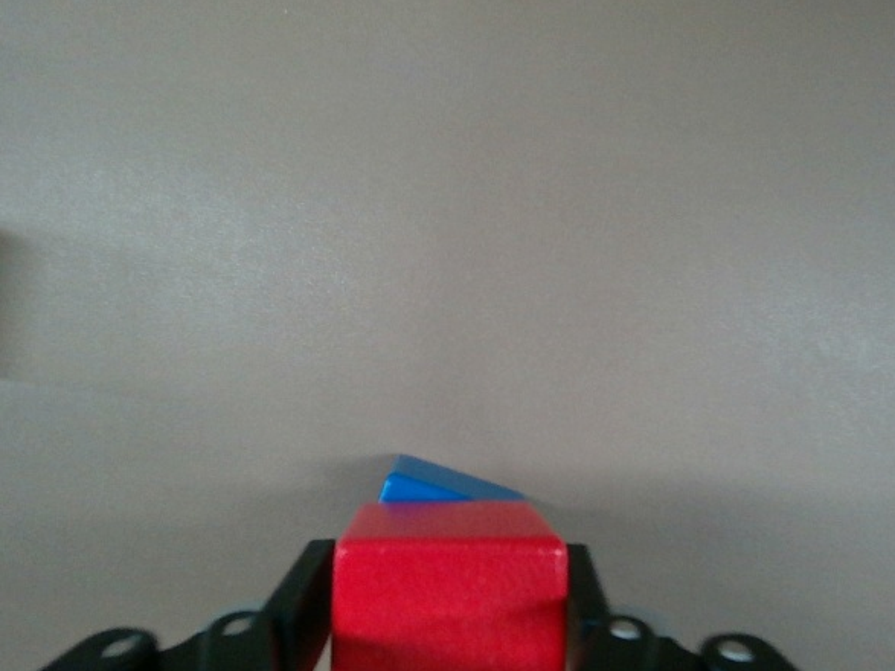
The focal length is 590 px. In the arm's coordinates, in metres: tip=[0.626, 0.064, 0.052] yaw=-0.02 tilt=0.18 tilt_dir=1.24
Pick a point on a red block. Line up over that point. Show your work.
Red block: at (450, 622)
Going straight down, the gripper lands at: (452, 574)
Error right in the image ≈ 0.000 m
Error up in the image ≈ 0.000 m
Image right, in the arm's axes = (cos(yaw), sin(yaw)) = (cos(-0.02), sin(-0.02)) = (1.000, -0.020)
Image up, in the arm's axes = (-sin(yaw), cos(yaw)) = (0.020, 1.000)
Move = error right · image right + error up · image up = 0.000 · (1.000, -0.020) + 0.000 · (0.020, 1.000) = (0.000, 0.000) m
Target = tip + move = (0.626, 0.064) + (0.000, 0.000) = (0.626, 0.064) m
Distance to move = √(0.000² + 0.000²) = 0.000 m
Lined up before moving (within 0.02 m)? 0.000 < 0.02, so yes
